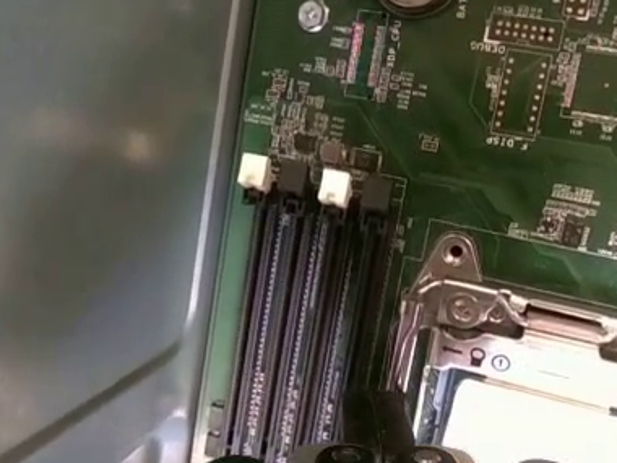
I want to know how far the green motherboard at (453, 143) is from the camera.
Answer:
0.16 m
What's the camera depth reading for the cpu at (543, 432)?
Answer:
0.15 m
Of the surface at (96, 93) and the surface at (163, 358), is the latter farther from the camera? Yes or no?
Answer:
yes
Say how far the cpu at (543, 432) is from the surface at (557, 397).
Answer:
0.01 m
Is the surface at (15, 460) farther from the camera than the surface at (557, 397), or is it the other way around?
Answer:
the surface at (557, 397)
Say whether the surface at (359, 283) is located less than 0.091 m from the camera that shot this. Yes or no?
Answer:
no
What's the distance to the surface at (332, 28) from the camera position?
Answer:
0.16 m
